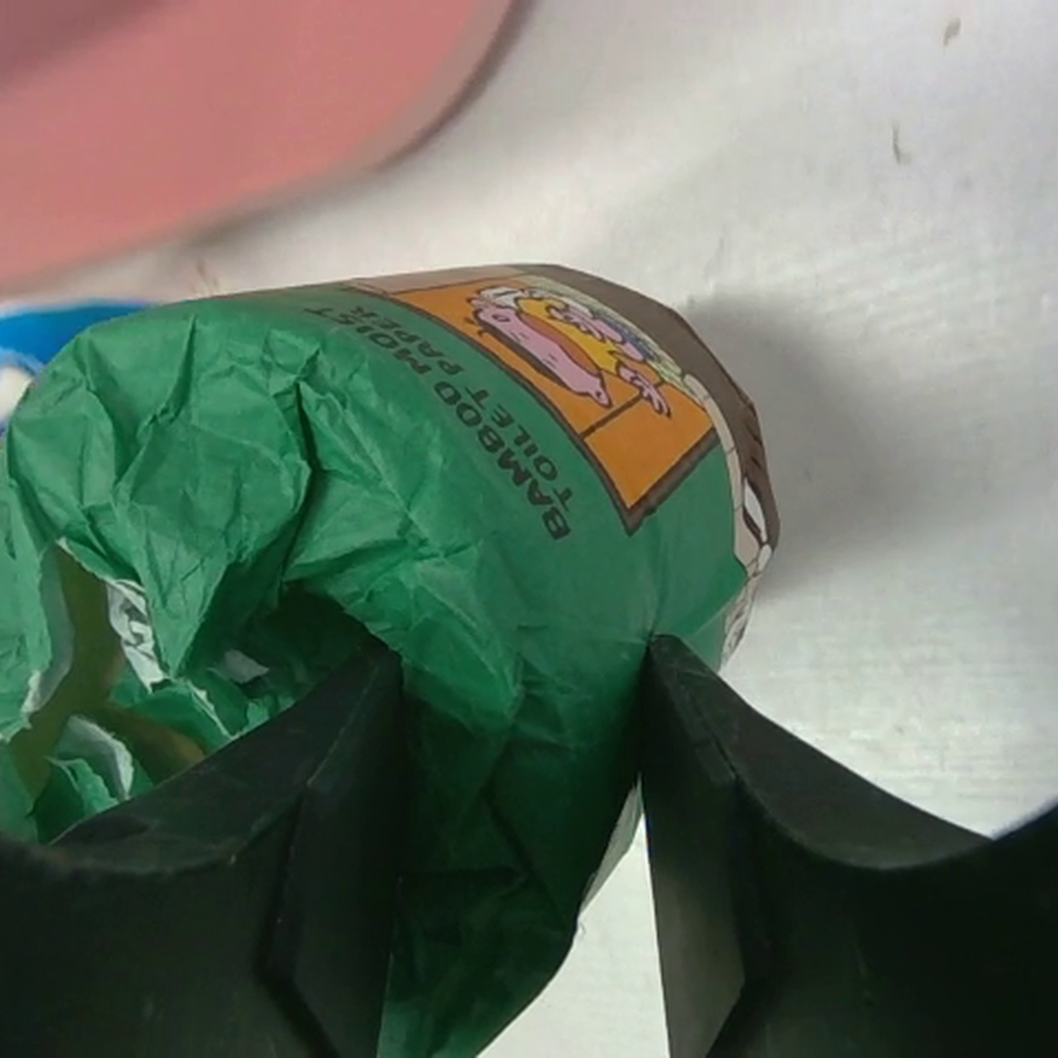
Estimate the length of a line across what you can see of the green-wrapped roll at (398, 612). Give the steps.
Physical size ≈ 9.4 cm
Edge pixels: (19, 408), (630, 737)
Size in pixels = √((630 - 19)² + (737 - 408)²) = 694 px
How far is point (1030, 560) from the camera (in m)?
0.237
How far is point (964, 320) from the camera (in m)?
0.238
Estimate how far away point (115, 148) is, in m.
0.343
